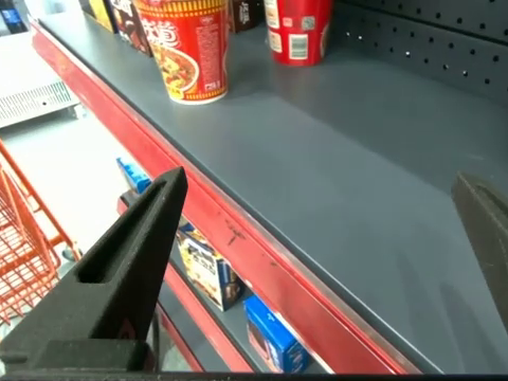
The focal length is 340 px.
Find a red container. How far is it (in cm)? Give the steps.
Location: (296, 17)
Edges: (269, 32), (327, 32)
Apparent size = 327 - 269 = 58 px
Physical size ≈ 7.2 cm
Depth = focal length · physical size / apparent size = 340 · 7.2 / 58 = 42.2 cm
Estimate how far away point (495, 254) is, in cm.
9.6
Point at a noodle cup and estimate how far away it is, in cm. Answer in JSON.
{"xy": [184, 22], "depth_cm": 30.0}
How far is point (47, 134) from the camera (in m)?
1.683
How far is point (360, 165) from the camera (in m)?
0.308
